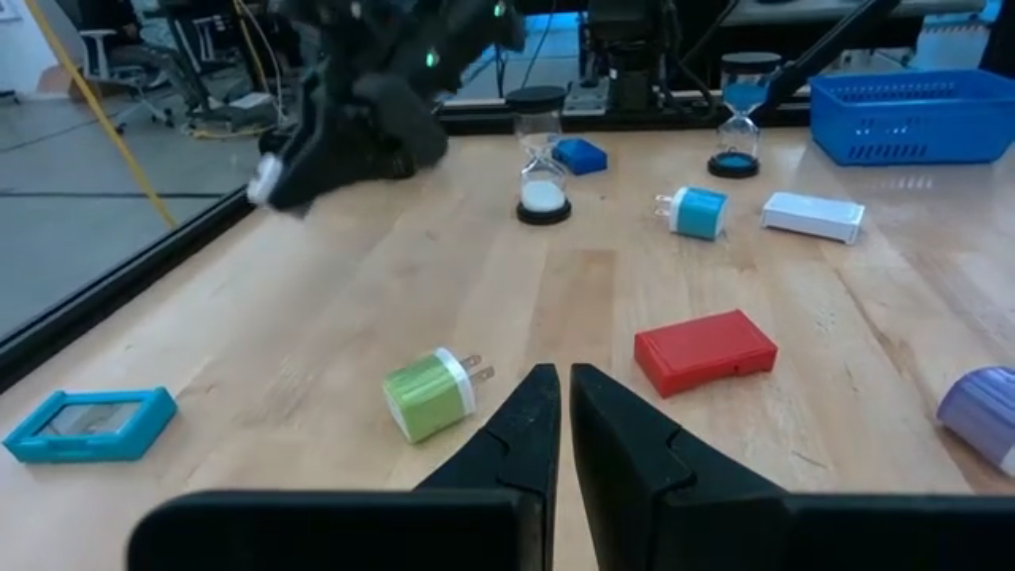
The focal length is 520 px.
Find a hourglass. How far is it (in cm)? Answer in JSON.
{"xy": [543, 165], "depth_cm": 41.4}
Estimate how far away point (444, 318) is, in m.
0.323
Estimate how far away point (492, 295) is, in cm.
33.9
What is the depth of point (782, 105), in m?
0.566
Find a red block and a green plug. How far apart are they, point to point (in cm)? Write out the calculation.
Red block: at (706, 349), depth ≈ 25.4 cm
Green plug: at (425, 394), depth ≈ 22.8 cm
Gap in the image plane ≈ 13.6 cm
Depth gap = 25.4 − 22.8 = 2.6 cm
Total distance = √(gap in the image plane² + depth gap²) = √(13.6² + 2.6²) = 13.8 cm
